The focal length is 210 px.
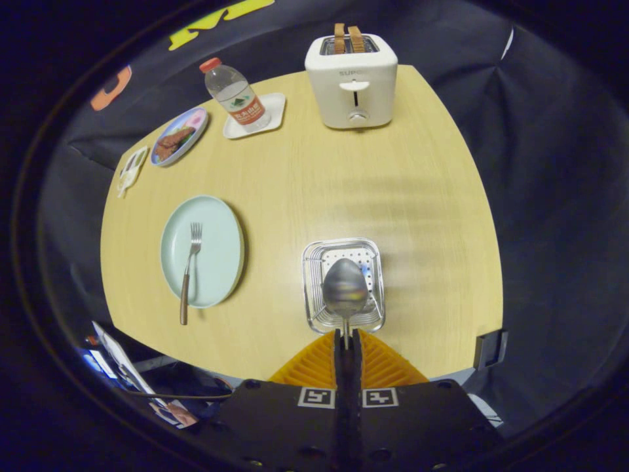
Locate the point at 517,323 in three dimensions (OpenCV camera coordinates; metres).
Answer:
(0.609, 0.318, 0.357)

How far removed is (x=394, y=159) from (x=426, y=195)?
0.288 ft

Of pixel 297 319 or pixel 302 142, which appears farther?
pixel 302 142

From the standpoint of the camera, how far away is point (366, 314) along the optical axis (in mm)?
269

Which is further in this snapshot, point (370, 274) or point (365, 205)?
point (365, 205)

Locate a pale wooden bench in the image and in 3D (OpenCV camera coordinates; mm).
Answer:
(320,196), at (7, -69, 321)

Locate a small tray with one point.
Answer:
(274, 109)

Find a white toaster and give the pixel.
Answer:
(351, 80)

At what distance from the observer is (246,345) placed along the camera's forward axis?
0.303 m

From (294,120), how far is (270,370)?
0.533m

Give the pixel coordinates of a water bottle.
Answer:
(234, 95)

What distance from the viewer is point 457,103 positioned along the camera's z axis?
19.59 inches

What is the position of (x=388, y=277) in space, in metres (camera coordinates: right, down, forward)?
(0.102, 0.068, 0.279)

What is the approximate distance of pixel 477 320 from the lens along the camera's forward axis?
0.234 meters

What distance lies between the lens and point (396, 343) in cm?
25.8

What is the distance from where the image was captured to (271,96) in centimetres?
38.6

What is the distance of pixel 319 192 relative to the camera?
1.060 ft

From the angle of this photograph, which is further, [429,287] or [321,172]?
[321,172]

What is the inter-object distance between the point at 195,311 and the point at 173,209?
0.245 metres

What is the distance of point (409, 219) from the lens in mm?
288

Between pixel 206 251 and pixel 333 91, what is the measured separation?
351 millimetres
